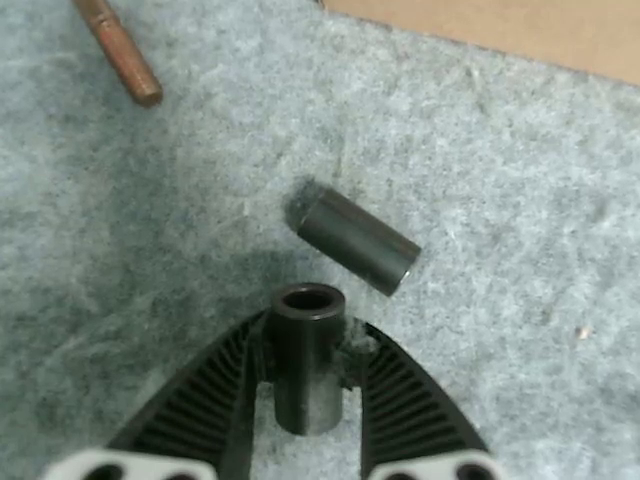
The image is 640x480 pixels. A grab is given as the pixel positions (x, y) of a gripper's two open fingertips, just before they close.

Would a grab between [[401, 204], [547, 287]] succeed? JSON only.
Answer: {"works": false, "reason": "misses"}

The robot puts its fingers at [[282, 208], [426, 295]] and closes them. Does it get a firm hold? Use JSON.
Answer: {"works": true}

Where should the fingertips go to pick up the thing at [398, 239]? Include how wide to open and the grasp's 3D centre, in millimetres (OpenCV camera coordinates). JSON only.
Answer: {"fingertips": [[318, 300], [392, 192]], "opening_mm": 41, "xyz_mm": [8, 1, 135]}

